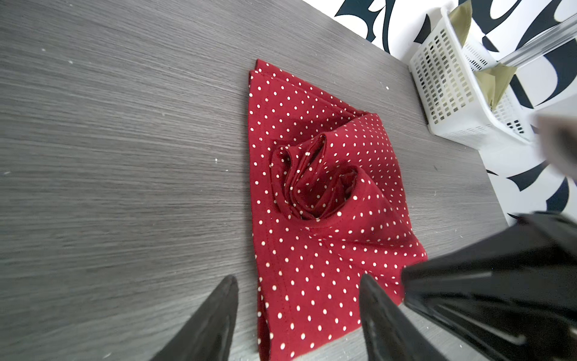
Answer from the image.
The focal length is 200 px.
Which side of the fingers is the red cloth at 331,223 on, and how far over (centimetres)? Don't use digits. Right four centimetres.
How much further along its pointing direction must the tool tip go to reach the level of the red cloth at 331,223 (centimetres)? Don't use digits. Nine centimetres.
